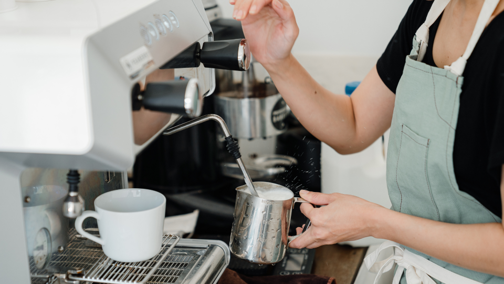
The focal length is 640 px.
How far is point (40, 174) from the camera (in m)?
0.788
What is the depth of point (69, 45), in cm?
66.2
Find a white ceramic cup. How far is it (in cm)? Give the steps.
Position in the image: (127, 224)
Edges: (75, 228), (163, 221)
Apparent size = √((163 − 75)² + (228 − 221)²) = 88 px
True size ≈ 11.5 cm
Depth = focal length × true size / apparent size = 640 × 11.5 / 88 = 83.6 cm
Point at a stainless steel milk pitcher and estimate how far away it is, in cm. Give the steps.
Position in the image: (261, 226)
Edges: (256, 263), (267, 183)
Apparent size = √((267 − 256)² + (263 − 183)²) = 81 px
True size ≈ 11.3 cm
Depth = focal length × true size / apparent size = 640 × 11.3 / 81 = 89.3 cm
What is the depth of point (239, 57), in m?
0.869
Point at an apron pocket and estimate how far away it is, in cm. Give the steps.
Position in the image: (415, 175)
Edges: (405, 125), (420, 215)
Apparent size = √((420 − 405)² + (215 − 125)²) = 91 px
True size ≈ 13.5 cm
Depth = focal length × true size / apparent size = 640 × 13.5 / 91 = 94.9 cm
